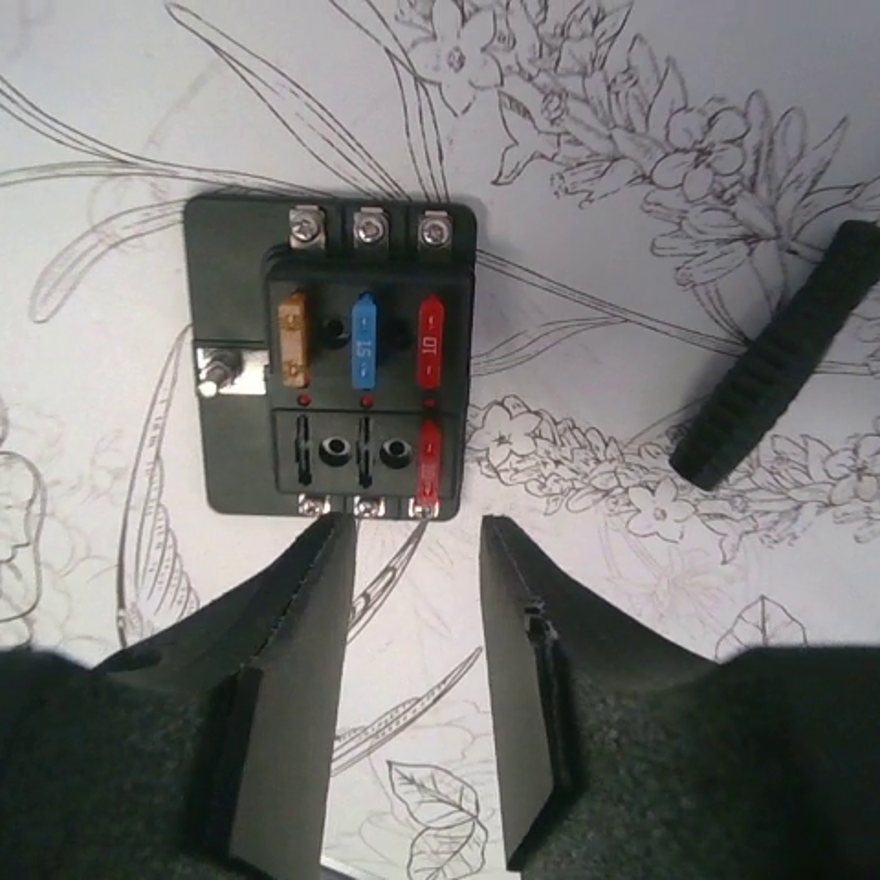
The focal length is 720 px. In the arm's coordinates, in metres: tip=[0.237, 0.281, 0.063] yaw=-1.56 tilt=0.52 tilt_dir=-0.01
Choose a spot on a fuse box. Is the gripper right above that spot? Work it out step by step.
Fuse box: pixel (334, 303)
Going straight down, the gripper lands at: (404, 471)
Gap right in the picture: about -0.016 m
Gap up in the picture: about 0.041 m
Picture right, in the arm's axes = (cos(yaw), sin(yaw)) = (cos(-1.56), sin(-1.56)) = (0.011, -1.000)
Picture up, in the arm's axes = (-sin(yaw), cos(yaw)) = (1.000, 0.011)
Move = gap right * picture right + gap up * picture up = -0.016 * (0.011, -1.000) + 0.041 * (1.000, 0.011) = (0.041, 0.016) m
Goal = tip + move = (0.237, 0.281) + (0.041, 0.016) = (0.278, 0.297) m
Length of the move = sqrt(0.041^2 + 0.016^2) = 0.044 m
Lined up (within 0.02 m)? 0.044 >= 0.02, so no
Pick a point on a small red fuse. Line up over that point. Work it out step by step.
Small red fuse: pixel (431, 435)
Going straight down, the gripper lands at: (404, 471)
Gap right in the picture: about 0.006 m
Gap up in the picture: about 0.011 m
Picture right, in the arm's axes = (cos(yaw), sin(yaw)) = (cos(-1.56), sin(-1.56)) = (0.011, -1.000)
Picture up, in the arm's axes = (-sin(yaw), cos(yaw)) = (1.000, 0.011)
Move = gap right * picture right + gap up * picture up = 0.006 * (0.011, -1.000) + 0.011 * (1.000, 0.011) = (0.011, -0.006) m
Goal = tip + move = (0.237, 0.281) + (0.011, -0.006) = (0.248, 0.275) m
Length of the move = sqrt(0.011^2 + (-0.006)^2) = 0.013 m
Lined up to begin with (within 0.02 m)? 0.013 < 0.02, so yes
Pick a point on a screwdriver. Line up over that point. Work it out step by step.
Screwdriver: pixel (770, 374)
Going straight down, the gripper lands at: (404, 471)
Gap right in the picture: about 0.089 m
Gap up in the picture: about 0.022 m
Picture right, in the arm's axes = (cos(yaw), sin(yaw)) = (cos(-1.56), sin(-1.56)) = (0.011, -1.000)
Picture up, in the arm's axes = (-sin(yaw), cos(yaw)) = (1.000, 0.011)
Move = gap right * picture right + gap up * picture up = 0.089 * (0.011, -1.000) + 0.022 * (1.000, 0.011) = (0.023, -0.089) m
Goal = tip + move = (0.237, 0.281) + (0.023, -0.089) = (0.260, 0.192) m
Length of the move = sqrt(0.023^2 + (-0.089)^2) = 0.092 m
Lined up to begin with (within 0.02 m)? 0.092 >= 0.02, so no
